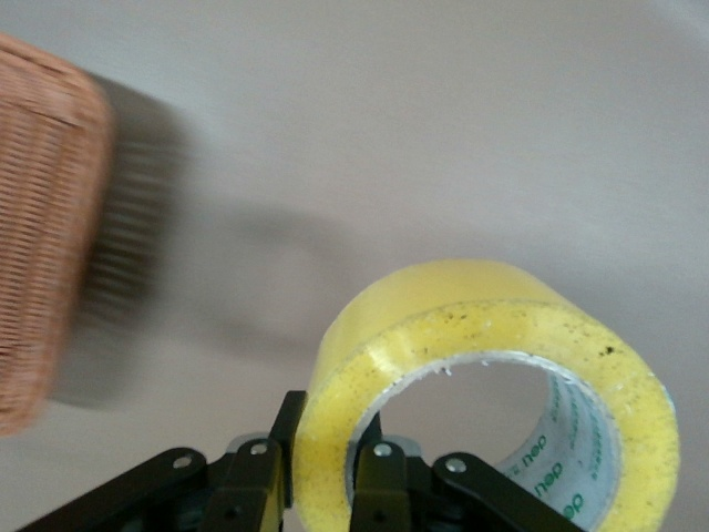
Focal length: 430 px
Question: Distance from camera: which is greater, pixel <561, 71> or the tape seen at <464, 333>?
Answer: pixel <561, 71>

Question: Give me the range from the camera to pixel <593, 498>. Roughly is fine.
Answer: roughly 131mm

Question: What's the distance to pixel <486, 466> from the camera position? Roughly is fine.
Answer: roughly 110mm

Question: What's the camera depth reading for pixel <680, 497>? Roughly is fine.
Answer: roughly 380mm

